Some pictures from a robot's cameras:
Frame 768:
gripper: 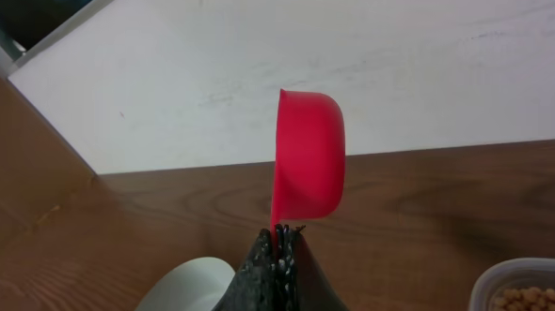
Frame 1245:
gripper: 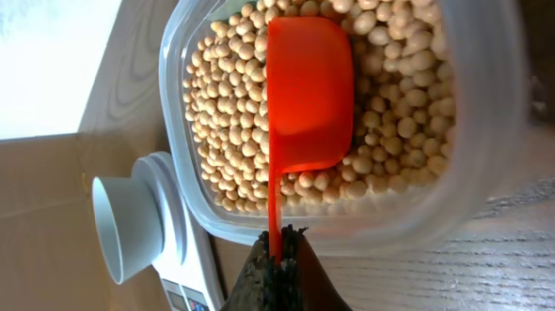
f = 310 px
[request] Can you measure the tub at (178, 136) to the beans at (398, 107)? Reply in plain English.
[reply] About 12.2 centimeters.
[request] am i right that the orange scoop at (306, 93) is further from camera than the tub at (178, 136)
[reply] No.
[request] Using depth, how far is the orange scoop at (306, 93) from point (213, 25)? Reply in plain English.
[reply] Somewhere around 7.5 centimeters.
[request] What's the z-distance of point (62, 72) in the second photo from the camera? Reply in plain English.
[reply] 60.0 centimeters from the camera.
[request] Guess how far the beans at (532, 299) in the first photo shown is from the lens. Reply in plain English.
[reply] Close to 19.2 centimeters.
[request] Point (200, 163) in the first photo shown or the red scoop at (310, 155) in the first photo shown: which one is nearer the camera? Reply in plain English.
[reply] The red scoop at (310, 155) in the first photo shown is in front.
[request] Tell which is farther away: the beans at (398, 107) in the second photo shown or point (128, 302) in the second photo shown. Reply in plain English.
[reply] Point (128, 302) in the second photo shown.
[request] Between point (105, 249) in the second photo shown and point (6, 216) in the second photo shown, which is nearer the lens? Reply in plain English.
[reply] The closer one is point (105, 249) in the second photo shown.
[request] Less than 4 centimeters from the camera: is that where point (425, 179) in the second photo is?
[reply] No.
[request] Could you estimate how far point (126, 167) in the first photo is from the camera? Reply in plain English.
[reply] Around 84.7 centimeters.
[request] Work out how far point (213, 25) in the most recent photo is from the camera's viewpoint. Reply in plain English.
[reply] 14.8 centimeters or so.
